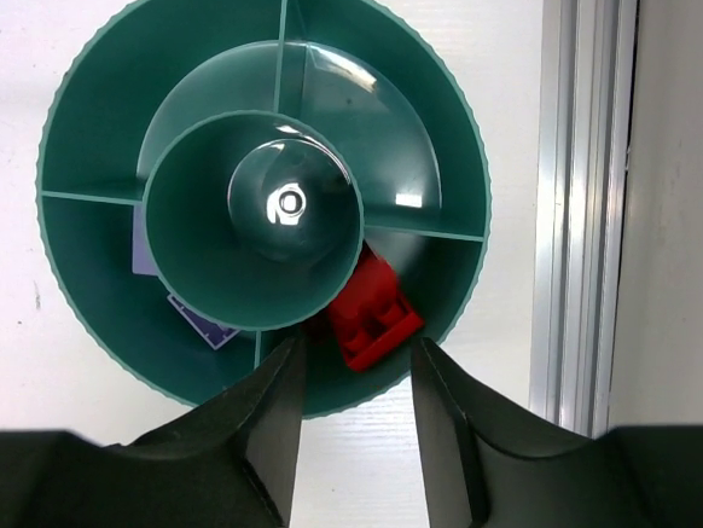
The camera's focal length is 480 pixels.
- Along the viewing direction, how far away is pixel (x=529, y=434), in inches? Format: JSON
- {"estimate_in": 3}
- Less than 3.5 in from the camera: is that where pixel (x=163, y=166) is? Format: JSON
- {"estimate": false}
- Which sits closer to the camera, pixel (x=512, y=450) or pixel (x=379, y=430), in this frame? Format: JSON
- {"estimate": "pixel (x=512, y=450)"}
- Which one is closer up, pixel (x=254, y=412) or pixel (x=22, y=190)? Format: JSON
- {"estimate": "pixel (x=254, y=412)"}
